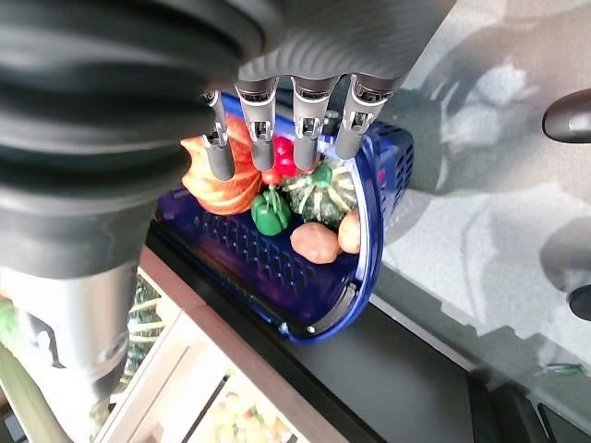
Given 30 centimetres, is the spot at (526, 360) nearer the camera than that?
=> No.
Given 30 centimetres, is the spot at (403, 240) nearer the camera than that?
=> No.
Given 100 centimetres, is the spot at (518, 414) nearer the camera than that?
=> Yes.
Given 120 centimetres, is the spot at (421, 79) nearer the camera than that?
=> Yes.
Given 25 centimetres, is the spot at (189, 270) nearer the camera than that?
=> No.
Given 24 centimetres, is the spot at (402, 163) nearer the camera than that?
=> No.
